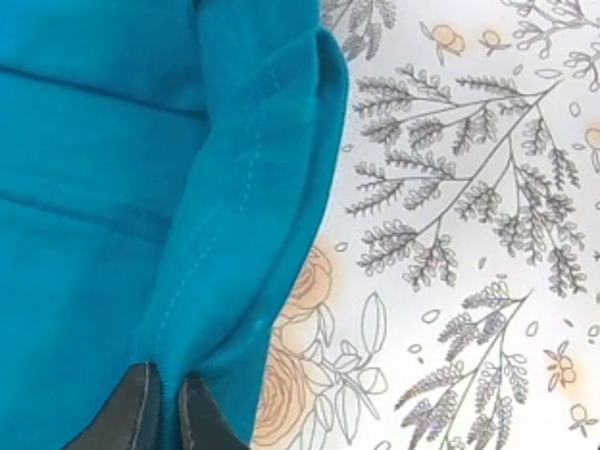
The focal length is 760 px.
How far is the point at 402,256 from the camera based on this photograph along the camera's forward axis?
0.26 metres

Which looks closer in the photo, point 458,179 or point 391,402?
point 391,402

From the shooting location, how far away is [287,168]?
161 millimetres

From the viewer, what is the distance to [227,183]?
0.16m

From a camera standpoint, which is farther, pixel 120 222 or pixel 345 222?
pixel 345 222

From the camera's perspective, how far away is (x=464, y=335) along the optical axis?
0.26 metres

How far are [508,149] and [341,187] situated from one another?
7.0 cm

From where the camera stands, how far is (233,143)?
0.17 metres

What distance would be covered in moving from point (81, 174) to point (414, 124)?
122 mm

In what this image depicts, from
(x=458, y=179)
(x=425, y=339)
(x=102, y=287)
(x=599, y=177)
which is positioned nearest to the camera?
(x=102, y=287)

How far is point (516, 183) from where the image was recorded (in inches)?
11.38

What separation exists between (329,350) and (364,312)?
0.02 m

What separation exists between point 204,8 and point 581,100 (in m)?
0.17

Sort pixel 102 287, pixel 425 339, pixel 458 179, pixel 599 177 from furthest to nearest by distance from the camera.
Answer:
pixel 599 177, pixel 458 179, pixel 425 339, pixel 102 287

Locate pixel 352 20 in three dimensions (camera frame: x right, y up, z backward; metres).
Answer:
(0.018, 0.076, -0.295)

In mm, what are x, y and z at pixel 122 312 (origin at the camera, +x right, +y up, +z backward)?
(-52, -26, -218)

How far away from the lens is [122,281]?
0.22 metres

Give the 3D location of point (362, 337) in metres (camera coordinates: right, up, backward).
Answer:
(0.019, -0.036, -0.244)

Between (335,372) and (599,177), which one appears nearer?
(335,372)

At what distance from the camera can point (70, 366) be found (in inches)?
8.12

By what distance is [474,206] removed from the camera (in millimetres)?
279

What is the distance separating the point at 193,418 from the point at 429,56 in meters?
0.22

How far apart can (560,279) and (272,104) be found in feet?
0.51
